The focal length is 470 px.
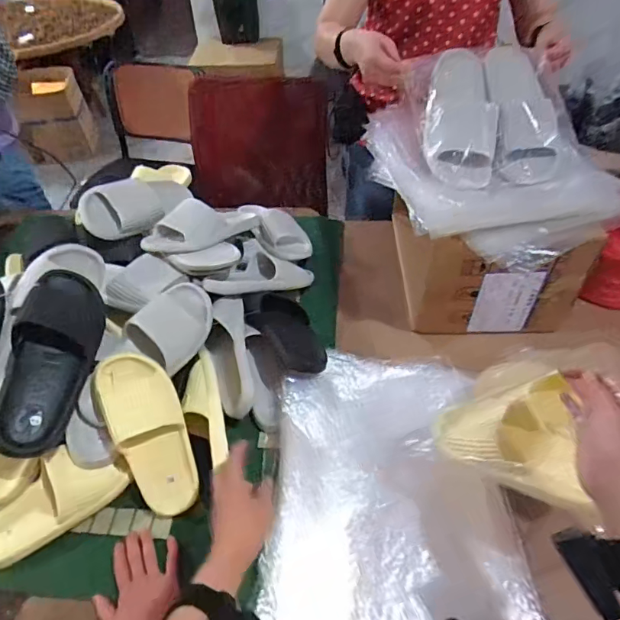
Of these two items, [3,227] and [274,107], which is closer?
[3,227]

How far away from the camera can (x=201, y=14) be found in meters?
2.091

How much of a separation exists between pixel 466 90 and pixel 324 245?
414mm

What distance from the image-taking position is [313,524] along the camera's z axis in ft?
2.131

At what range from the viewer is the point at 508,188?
758 millimetres

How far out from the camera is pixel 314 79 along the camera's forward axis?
128.4cm

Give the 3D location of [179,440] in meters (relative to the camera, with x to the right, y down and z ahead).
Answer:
(-0.196, 0.196, 0.704)

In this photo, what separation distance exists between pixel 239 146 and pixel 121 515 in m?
1.113

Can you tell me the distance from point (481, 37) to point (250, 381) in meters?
0.856

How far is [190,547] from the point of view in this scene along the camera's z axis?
66.1 cm

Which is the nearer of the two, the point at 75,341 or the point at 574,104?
the point at 75,341

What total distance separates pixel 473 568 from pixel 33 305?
69.1 centimetres

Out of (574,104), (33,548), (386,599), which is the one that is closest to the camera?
(386,599)

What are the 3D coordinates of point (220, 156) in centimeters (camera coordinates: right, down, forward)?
(-28.5, -48.9, 149.0)

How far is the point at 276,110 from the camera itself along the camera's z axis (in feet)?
4.525

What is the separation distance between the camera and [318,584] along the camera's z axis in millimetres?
602

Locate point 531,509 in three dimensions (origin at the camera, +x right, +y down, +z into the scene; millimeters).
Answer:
(322, 291, 684)

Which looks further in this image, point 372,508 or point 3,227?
point 3,227

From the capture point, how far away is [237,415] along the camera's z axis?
0.748 metres

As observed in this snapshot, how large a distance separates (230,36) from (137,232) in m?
1.613

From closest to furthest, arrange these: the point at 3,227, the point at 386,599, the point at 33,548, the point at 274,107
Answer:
1. the point at 386,599
2. the point at 33,548
3. the point at 3,227
4. the point at 274,107

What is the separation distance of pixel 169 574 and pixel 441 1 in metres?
1.116

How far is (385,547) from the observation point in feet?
2.086
